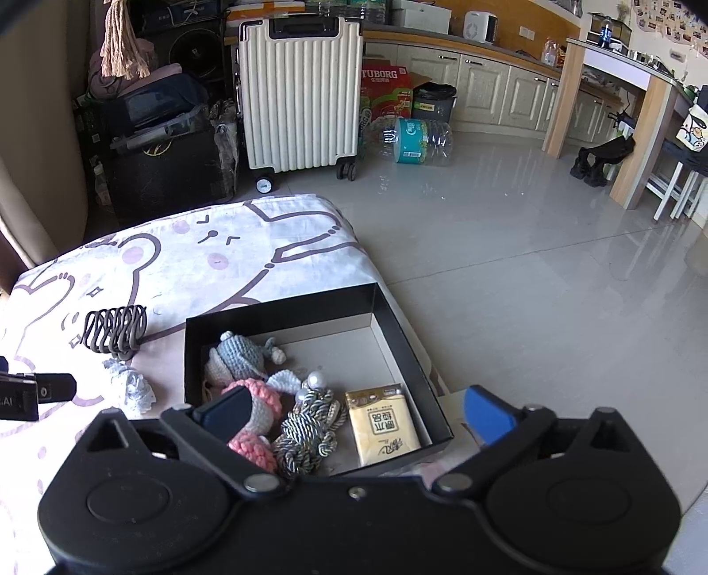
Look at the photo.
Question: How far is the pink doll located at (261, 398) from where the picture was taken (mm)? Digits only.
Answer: 262

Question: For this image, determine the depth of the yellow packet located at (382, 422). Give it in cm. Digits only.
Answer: 27.7

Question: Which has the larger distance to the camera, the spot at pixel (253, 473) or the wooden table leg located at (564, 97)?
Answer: wooden table leg located at (564, 97)

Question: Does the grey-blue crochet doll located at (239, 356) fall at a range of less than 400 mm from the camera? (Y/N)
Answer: Y

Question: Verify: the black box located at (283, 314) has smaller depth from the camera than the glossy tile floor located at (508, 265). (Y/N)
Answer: Y

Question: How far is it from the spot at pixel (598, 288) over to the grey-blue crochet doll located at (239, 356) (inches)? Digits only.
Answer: 35.6

